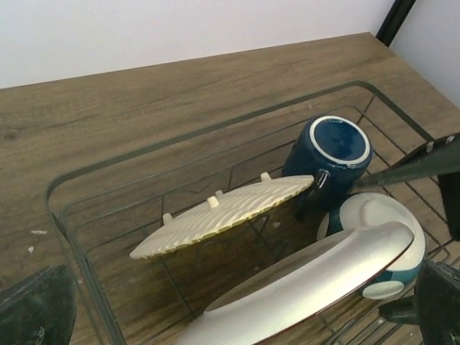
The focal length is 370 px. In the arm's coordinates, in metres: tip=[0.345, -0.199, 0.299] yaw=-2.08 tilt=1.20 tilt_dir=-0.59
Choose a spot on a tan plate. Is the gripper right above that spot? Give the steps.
Tan plate: pixel (224, 210)
Going straight down, the gripper lands: below the image
Error right in the image ≈ 0.016 m
Error up in the image ≈ 0.119 m
Image right, in the arm's axes = (cos(yaw), sin(yaw)) = (cos(-2.08), sin(-2.08)) = (-0.487, -0.873)
Image up, in the arm's axes = (-sin(yaw), cos(yaw)) = (0.873, -0.487)
Move = error right * image right + error up * image up = 0.016 * (-0.487, -0.873) + 0.119 * (0.873, -0.487) = (0.096, -0.072) m
New position = tip + move = (0.345, -0.199) + (0.096, -0.072) = (0.441, -0.271) m
Distance to move = sqrt(0.096^2 + (-0.072)^2) = 0.120 m
Lined up (within 0.02 m)? 0.120 >= 0.02, so no
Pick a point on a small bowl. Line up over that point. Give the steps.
Small bowl: pixel (363, 210)
Going straight down, the gripper lands: below the image
Error right in the image ≈ 0.170 m
Error up in the image ≈ 0.180 m
Image right, in the arm's axes = (cos(yaw), sin(yaw)) = (cos(-2.08), sin(-2.08)) = (-0.487, -0.873)
Image up, in the arm's axes = (-sin(yaw), cos(yaw)) = (0.873, -0.487)
Move = error right * image right + error up * image up = 0.170 * (-0.487, -0.873) + 0.180 * (0.873, -0.487) = (0.074, -0.236) m
New position = tip + move = (0.345, -0.199) + (0.074, -0.236) = (0.419, -0.435) m
Distance to move = sqrt(0.074^2 + (-0.236)^2) = 0.247 m
Lined up already (within 0.02 m)? 0.247 >= 0.02, so no
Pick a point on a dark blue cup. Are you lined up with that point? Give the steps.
Dark blue cup: pixel (331, 146)
Going straight down, the gripper lands: below the image
Error right in the image ≈ 0.138 m
Error up in the image ≈ 0.245 m
Image right, in the arm's axes = (cos(yaw), sin(yaw)) = (cos(-2.08), sin(-2.08)) = (-0.487, -0.873)
Image up, in the arm's axes = (-sin(yaw), cos(yaw)) = (0.873, -0.487)
Move = error right * image right + error up * image up = 0.138 * (-0.487, -0.873) + 0.245 * (0.873, -0.487) = (0.147, -0.240) m
New position = tip + move = (0.345, -0.199) + (0.147, -0.240) = (0.492, -0.439) m
Distance to move = sqrt(0.147^2 + (-0.240)^2) = 0.281 m
Lined up (within 0.02 m)? 0.281 >= 0.02, so no
